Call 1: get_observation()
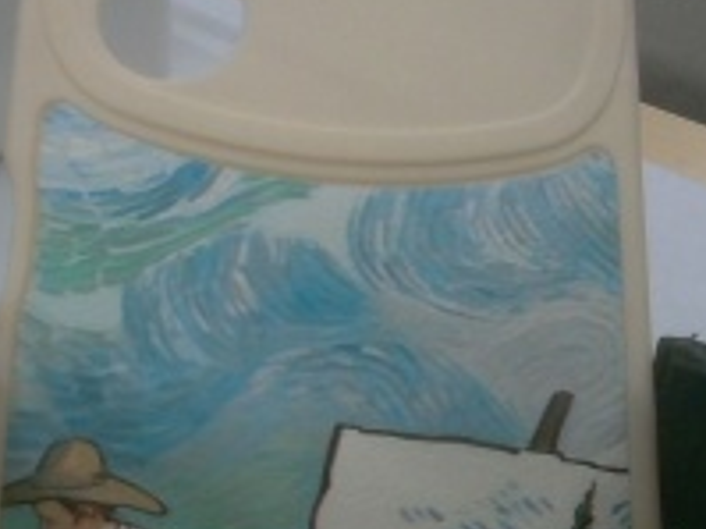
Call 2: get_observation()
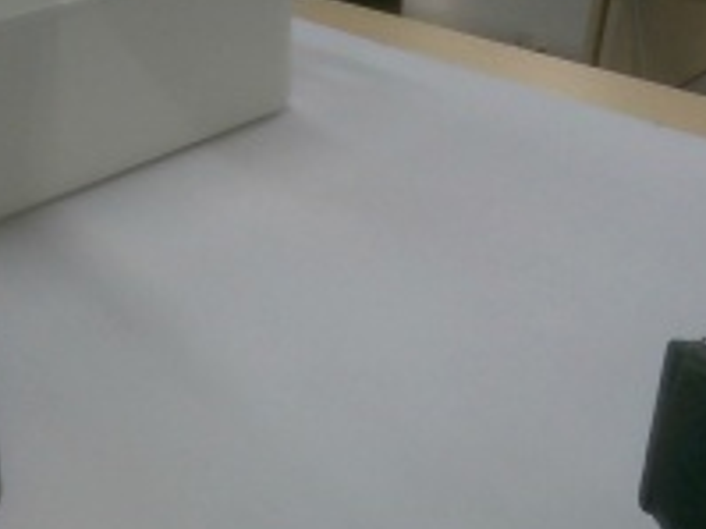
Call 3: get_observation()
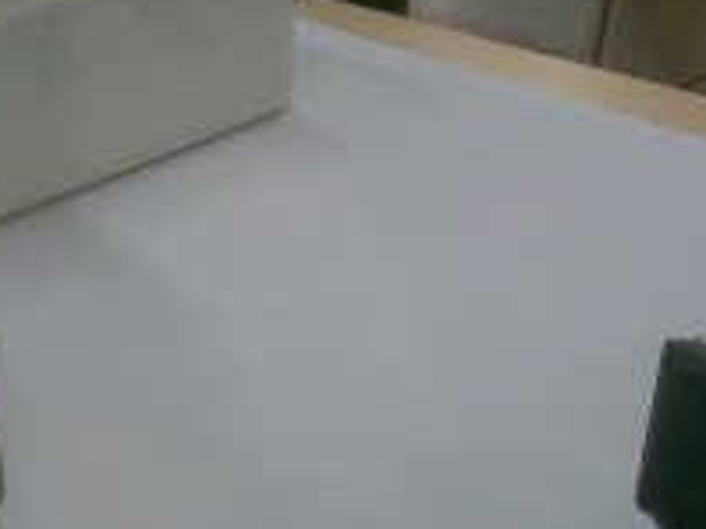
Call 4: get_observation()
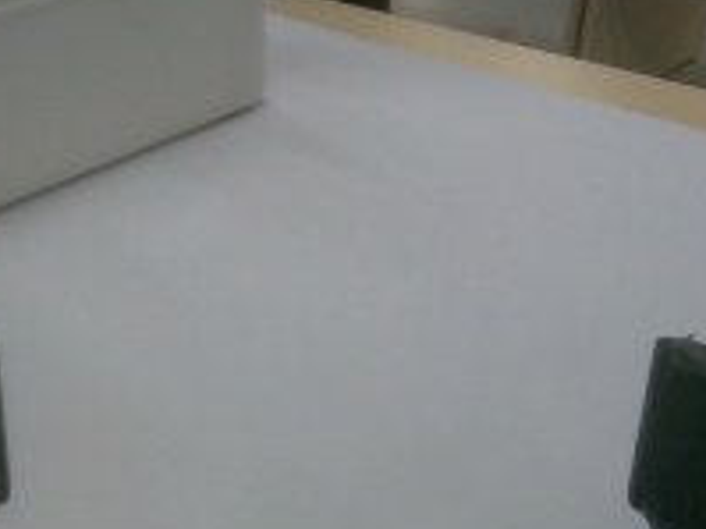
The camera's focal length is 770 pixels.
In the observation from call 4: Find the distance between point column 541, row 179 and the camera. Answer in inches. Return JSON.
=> {"result_in": 15}
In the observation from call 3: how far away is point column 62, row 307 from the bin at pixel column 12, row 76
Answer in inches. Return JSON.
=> {"result_in": 4}
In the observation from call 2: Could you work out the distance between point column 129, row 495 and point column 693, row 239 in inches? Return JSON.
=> {"result_in": 10}
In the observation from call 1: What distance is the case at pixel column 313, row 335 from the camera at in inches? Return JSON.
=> {"result_in": 3}
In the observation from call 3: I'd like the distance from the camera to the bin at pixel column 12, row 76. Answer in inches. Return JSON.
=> {"result_in": 13}
